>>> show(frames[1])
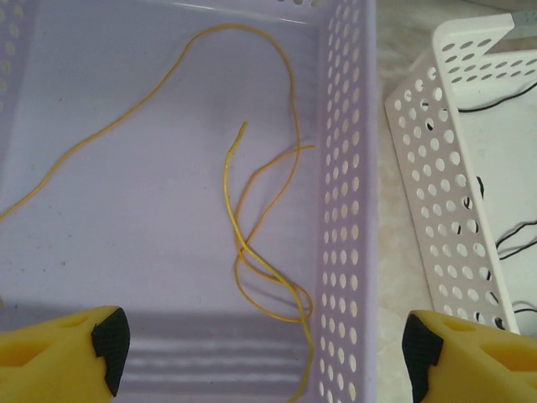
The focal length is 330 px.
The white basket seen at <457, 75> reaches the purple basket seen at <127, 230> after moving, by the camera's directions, 26.0cm to the left, 12.6cm down and 3.0cm back.
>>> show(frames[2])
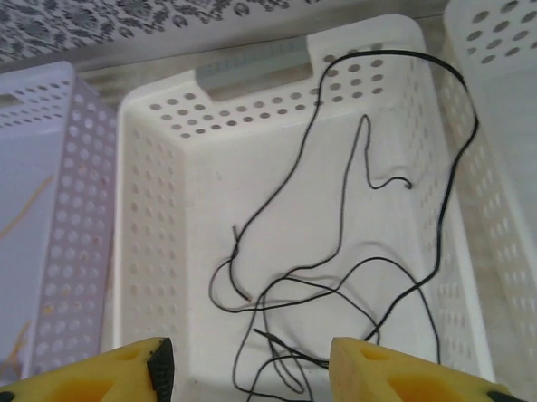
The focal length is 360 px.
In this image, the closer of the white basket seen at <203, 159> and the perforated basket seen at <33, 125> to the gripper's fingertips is the white basket.
